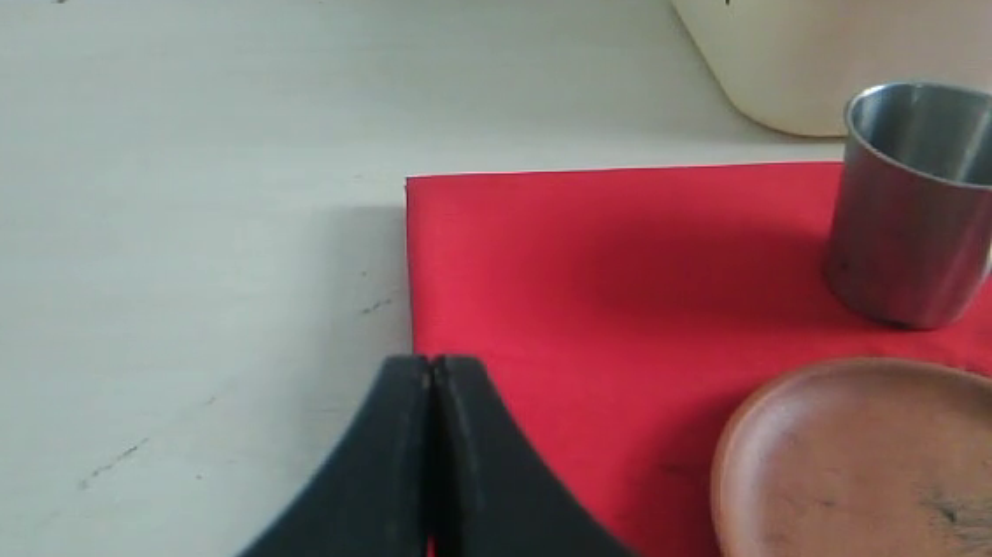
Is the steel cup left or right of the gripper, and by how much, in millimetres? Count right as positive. 173
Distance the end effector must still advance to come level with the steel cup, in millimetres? 192
